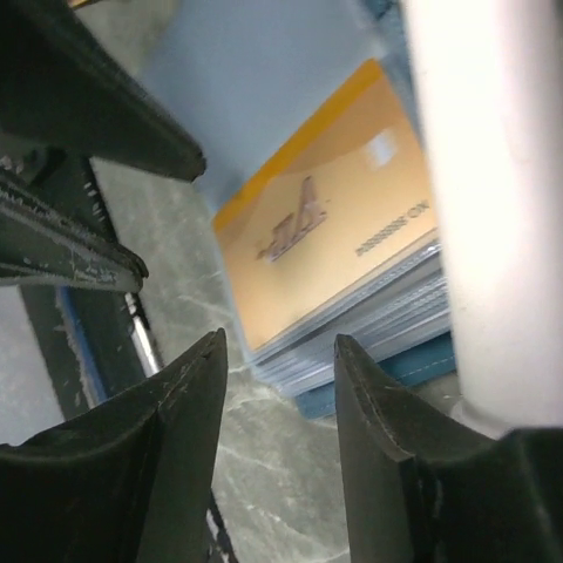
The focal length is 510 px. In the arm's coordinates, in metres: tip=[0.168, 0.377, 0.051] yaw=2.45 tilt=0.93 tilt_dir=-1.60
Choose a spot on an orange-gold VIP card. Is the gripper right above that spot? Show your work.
Orange-gold VIP card: pixel (327, 216)
Spot straight below the gripper: (304, 333)
Gap right in the image ≈ 0.006 m
Gap up in the image ≈ 0.036 m
Image right, in the arm's axes = (cos(yaw), sin(yaw)) = (cos(2.45), sin(2.45)) = (-0.770, 0.638)
Image up, in the arm's axes = (-sin(yaw), cos(yaw)) = (-0.638, -0.770)
Move = gap right × image right + gap up × image up = 0.006 × (-0.770, 0.638) + 0.036 × (-0.638, -0.770) = (-0.028, -0.024) m
New position = tip + move = (0.168, 0.377) + (-0.028, -0.024) = (0.140, 0.353) m
Length of the move = √((-0.028)² + (-0.024)²) = 0.037 m
Lined up (within 0.02 m)? 0.037 ≥ 0.02, so no
